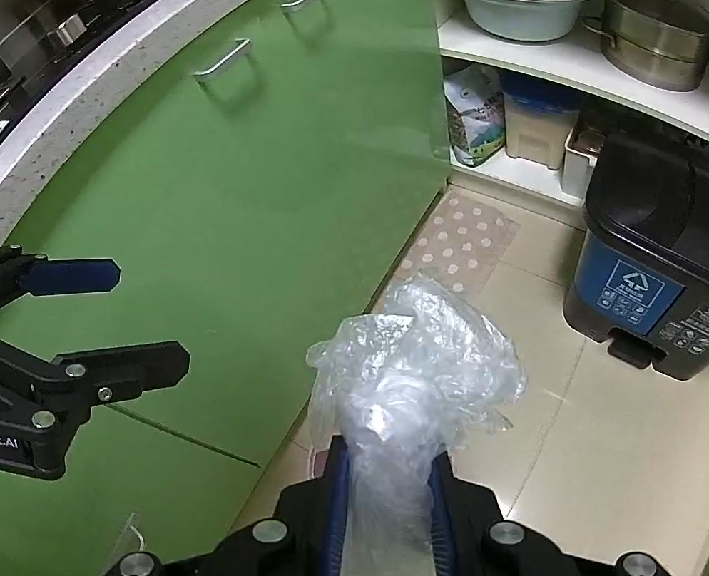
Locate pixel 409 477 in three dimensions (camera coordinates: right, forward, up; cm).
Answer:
(1.4, 10.4, -4.8)

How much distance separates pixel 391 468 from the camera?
10.5 centimetres

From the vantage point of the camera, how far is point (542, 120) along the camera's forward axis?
2.853 feet

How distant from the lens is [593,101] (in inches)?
32.24

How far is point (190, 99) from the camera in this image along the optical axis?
38.5 centimetres

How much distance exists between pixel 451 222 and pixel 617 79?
54.8 centimetres

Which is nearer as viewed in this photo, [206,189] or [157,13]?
[157,13]

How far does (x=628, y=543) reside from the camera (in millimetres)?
618

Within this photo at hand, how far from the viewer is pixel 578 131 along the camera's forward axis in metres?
0.854

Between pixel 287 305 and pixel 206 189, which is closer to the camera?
pixel 206 189

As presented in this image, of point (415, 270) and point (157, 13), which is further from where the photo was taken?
point (415, 270)

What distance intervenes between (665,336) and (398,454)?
801 mm

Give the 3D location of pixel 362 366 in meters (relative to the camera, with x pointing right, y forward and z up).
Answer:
(0.002, 0.124, -0.022)

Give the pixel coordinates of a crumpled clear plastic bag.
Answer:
(416, 373)

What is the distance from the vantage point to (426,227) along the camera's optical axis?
1.087 meters

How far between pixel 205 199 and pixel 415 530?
428 mm

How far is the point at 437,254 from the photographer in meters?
1.042

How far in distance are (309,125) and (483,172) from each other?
0.614m
